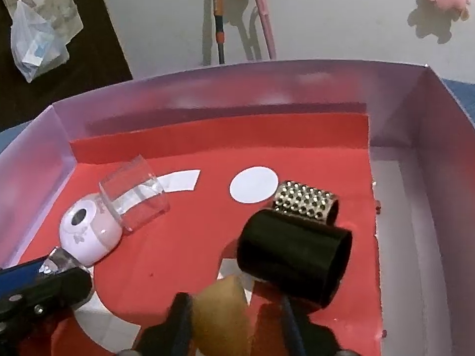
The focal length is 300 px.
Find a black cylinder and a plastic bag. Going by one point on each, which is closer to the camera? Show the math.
Black cylinder: at (297, 254), depth ≈ 11.8 cm
Plastic bag: at (37, 48), depth ≈ 71.6 cm
Compare the depths: 11.8 < 71.6
Closer to the camera: black cylinder
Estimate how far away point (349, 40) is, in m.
0.967
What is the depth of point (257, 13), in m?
0.982
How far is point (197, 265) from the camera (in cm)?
16.7
